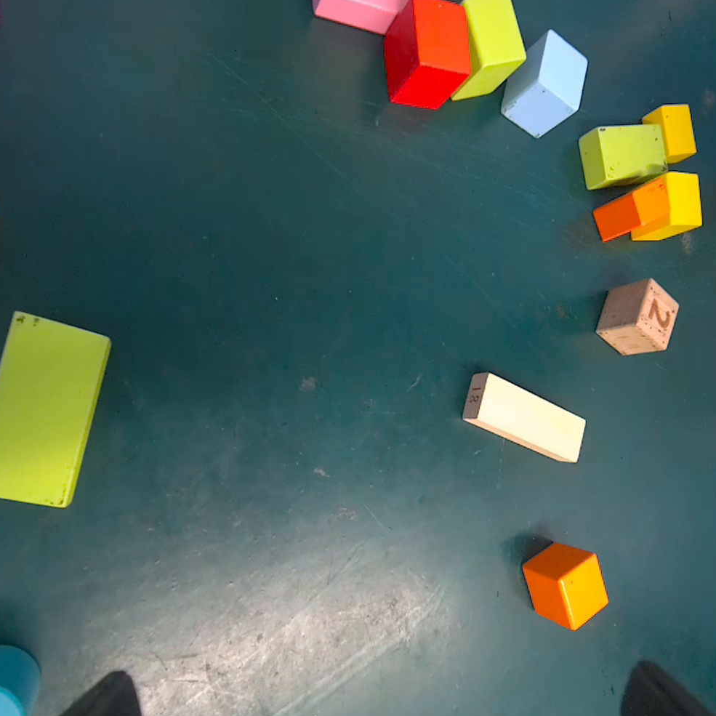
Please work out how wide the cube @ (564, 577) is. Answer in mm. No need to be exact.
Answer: 39 mm.
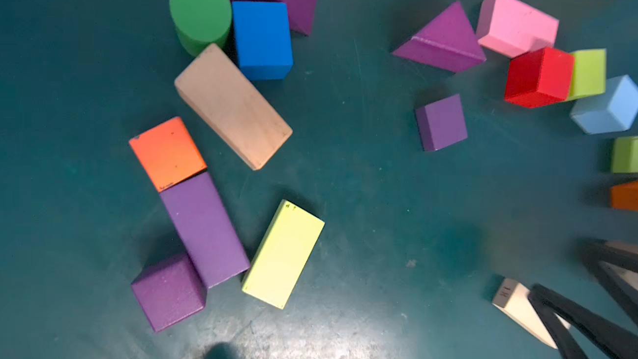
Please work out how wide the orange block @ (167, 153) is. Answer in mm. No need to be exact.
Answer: 30 mm.
